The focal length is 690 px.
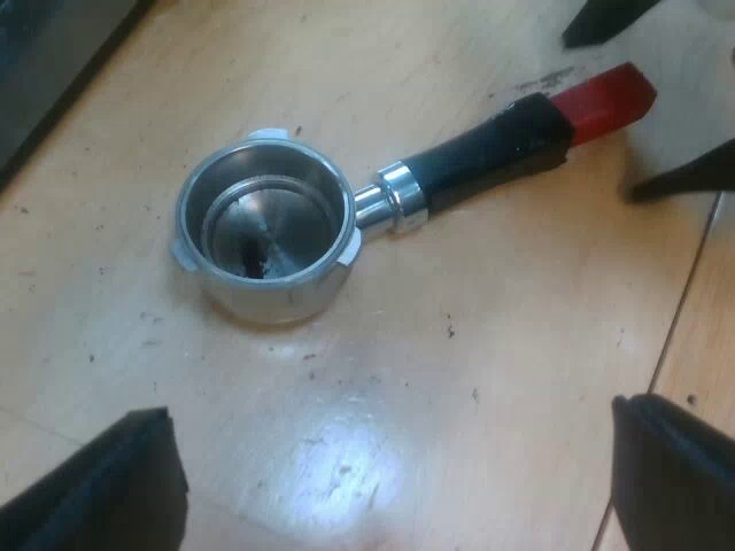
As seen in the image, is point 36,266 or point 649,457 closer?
point 649,457

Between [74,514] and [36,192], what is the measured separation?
0.21m

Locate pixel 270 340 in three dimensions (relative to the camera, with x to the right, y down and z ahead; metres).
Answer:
(-0.039, 0.018, 0.258)

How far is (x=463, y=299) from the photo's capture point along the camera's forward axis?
0.28 metres

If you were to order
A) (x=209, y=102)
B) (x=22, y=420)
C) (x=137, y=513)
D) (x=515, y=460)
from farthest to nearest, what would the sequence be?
1. (x=209, y=102)
2. (x=515, y=460)
3. (x=22, y=420)
4. (x=137, y=513)

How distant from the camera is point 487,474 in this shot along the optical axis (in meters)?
0.25

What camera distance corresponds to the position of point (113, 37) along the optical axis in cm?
29.1

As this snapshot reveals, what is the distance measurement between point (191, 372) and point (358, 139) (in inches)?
4.68

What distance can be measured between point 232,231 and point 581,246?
145mm

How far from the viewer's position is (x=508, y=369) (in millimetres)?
270

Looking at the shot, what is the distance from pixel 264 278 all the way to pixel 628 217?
16.1 centimetres

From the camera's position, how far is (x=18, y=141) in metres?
0.26

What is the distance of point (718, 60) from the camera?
34.2cm

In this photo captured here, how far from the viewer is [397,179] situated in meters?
0.26

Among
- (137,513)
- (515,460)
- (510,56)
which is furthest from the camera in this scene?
(510,56)

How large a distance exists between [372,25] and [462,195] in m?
0.10

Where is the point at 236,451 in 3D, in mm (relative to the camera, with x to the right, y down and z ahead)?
(-49, 55, 243)

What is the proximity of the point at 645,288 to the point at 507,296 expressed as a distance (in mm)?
61

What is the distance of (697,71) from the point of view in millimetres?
337

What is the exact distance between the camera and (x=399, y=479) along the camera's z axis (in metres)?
0.25

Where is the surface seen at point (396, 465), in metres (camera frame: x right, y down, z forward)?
(0.007, 0.062, 0.250)

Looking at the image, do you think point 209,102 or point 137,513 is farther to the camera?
point 209,102

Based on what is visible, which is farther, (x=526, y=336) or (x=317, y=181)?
(x=526, y=336)
